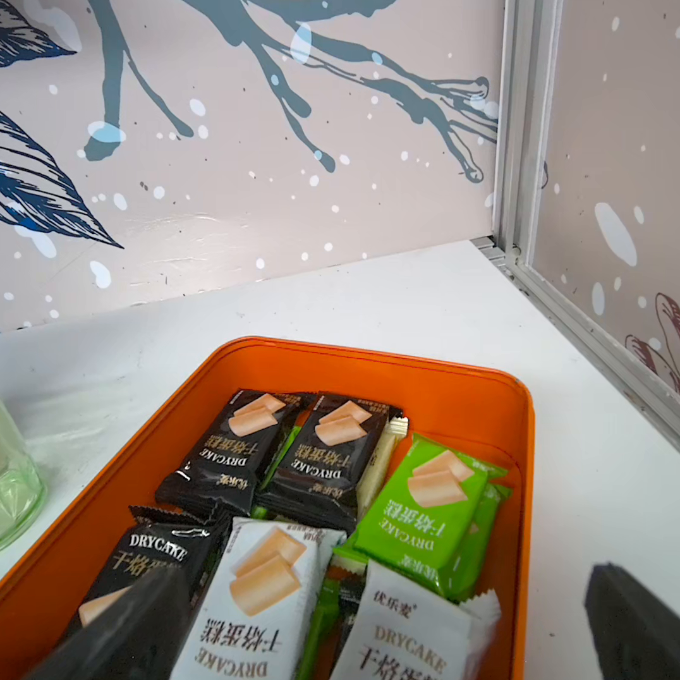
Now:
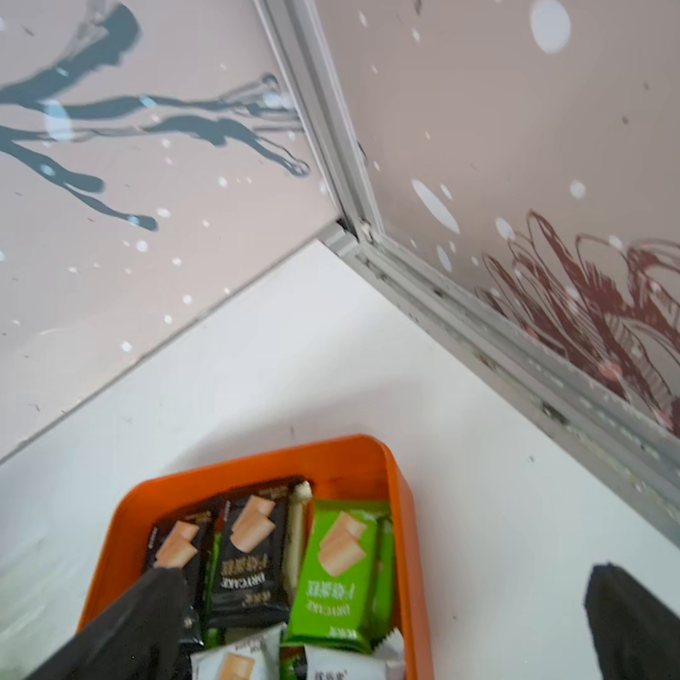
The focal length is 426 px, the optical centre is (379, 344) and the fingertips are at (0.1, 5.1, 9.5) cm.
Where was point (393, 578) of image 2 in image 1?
[488, 547]
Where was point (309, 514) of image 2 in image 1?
[403, 447]
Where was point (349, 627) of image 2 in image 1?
[428, 563]
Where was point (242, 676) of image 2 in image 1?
[285, 558]
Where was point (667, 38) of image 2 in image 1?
out of view
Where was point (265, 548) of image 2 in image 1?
[349, 450]
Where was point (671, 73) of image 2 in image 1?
out of view
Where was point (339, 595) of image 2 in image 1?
[423, 527]
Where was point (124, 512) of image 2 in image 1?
[217, 362]
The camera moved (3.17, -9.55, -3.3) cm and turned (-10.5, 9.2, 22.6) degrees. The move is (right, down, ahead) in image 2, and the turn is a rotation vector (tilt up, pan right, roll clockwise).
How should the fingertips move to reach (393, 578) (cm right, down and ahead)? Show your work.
In image 1: (488, 547)
Lens distortion: small
Without the rotation = (488, 547) rotated by (10.5, -9.2, -22.6) degrees = (463, 416)
Shift in y = 416 - 578 = -162 px
Pixels from centre = 416 - 344 = 72 px
Depth = (focal length * move down - pixels from centre * move ahead) / shift = (426 * (-9.55) - 72 * (-3.3)) / (-162) = (-4068.3 - (-237.6)) / (-162) = -3830.7 / (-162) = 23.6 cm
Right of the camera: about 0.8 cm
Down from the camera: about 12.1 cm
From the fingertips = (right, down, depth) - fingertips = (0.8, 12.1, 23.6) - (0.1, 5.1, 9.5) = (0.7, 7.0, 14.1) cm
Would closing now pinch that exact spot? no
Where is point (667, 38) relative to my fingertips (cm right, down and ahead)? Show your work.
In image 1: out of view, so can't triangulate
Depth: about 17.5 cm
Right of the camera: about 11.9 cm
Down from the camera: about -11.8 cm
From the fingertips = (right, down, depth) - fingertips = (11.9, -11.8, 17.5) - (0.1, 5.1, 9.5) = (11.8, -16.9, 8.0) cm
Would closing now pinch that exact spot? no
